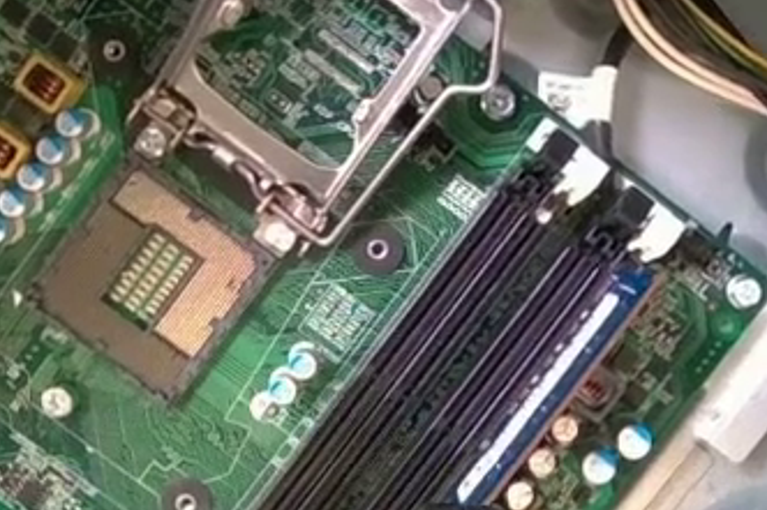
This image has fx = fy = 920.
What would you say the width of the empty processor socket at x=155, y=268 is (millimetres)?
40 mm
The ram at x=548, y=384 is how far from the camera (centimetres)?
18.8 cm
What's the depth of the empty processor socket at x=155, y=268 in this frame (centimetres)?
21.1 cm
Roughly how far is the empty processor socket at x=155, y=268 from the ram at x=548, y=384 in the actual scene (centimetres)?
9.3 cm
